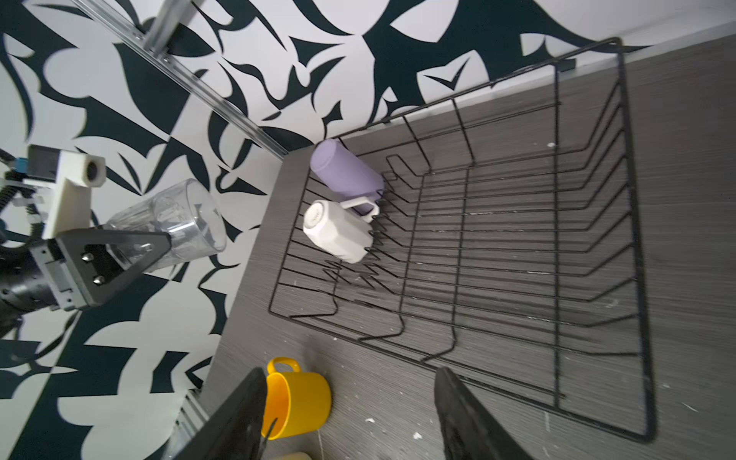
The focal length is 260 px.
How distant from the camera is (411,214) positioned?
0.463m

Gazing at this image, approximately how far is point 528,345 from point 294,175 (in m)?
0.658

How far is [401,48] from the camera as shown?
46.5 centimetres

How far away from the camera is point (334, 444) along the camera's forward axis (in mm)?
406

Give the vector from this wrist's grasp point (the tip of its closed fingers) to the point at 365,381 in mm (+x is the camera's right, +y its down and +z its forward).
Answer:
(17, 171, 316)

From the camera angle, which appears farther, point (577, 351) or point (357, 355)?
point (357, 355)

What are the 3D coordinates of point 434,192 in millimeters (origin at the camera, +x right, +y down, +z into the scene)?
(141, -65, 453)

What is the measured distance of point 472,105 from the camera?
1.578 ft

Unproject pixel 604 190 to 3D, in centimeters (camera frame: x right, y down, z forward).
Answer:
(30.4, -4.7, 31.1)

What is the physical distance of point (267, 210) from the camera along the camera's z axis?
777 millimetres

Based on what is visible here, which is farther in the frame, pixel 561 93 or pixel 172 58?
pixel 172 58

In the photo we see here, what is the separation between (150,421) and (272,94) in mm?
824

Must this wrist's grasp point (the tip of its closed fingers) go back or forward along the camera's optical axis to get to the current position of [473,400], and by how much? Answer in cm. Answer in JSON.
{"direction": "back", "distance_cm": 2.0}

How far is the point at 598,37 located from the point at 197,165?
0.838 meters

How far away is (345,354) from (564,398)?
29.9cm

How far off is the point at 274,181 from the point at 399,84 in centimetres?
50.4

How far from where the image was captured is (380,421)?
376 mm

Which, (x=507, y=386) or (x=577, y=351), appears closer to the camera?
(x=577, y=351)

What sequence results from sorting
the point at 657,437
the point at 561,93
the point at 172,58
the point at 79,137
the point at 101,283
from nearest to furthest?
the point at 657,437
the point at 101,283
the point at 561,93
the point at 79,137
the point at 172,58

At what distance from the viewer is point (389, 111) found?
60.1 centimetres

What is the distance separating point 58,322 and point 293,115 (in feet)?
2.170

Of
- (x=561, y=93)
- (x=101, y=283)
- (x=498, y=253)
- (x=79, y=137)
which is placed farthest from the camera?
(x=79, y=137)

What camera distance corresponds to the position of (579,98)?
366mm

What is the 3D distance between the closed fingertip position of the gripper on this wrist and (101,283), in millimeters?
275

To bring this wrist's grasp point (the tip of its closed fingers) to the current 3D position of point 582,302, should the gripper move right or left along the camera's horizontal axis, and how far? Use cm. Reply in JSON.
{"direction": "right", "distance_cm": 24.2}

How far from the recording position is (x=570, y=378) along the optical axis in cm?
27.5

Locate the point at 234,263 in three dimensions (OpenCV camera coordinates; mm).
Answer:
(-358, 87, 769)
